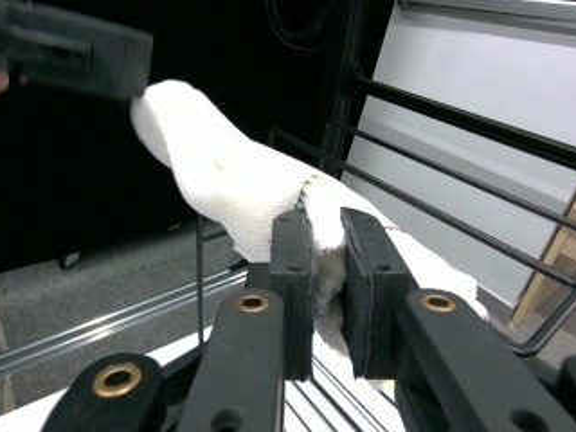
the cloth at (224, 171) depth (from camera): 5.2 inches
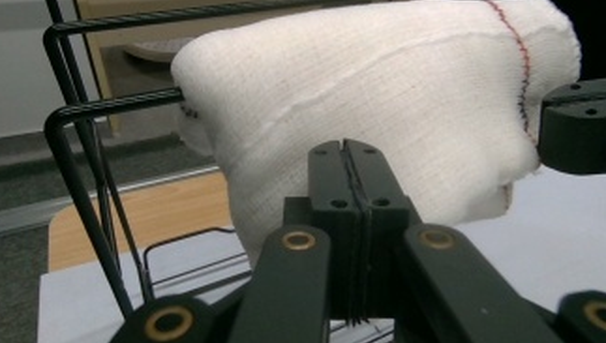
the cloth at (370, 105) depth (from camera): 4.7 inches
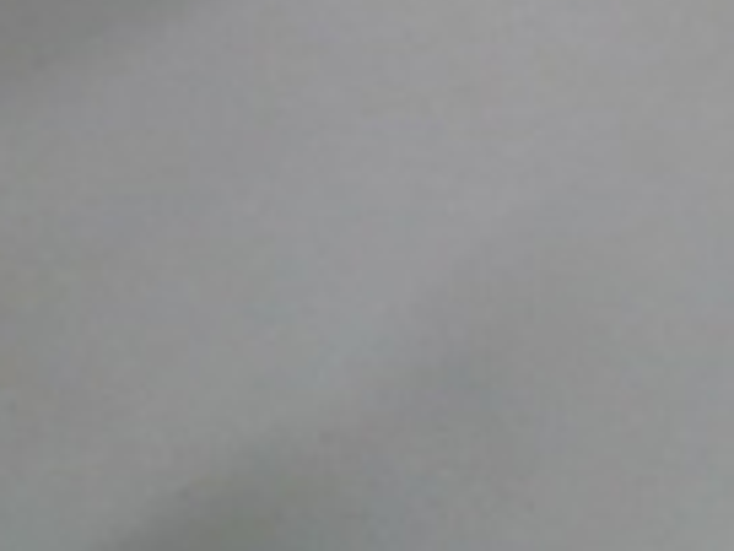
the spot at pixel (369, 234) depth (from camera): 6.8 inches
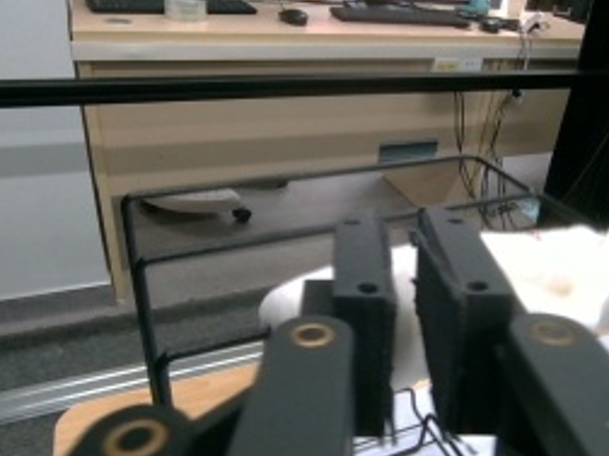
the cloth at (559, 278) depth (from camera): 6.5 inches
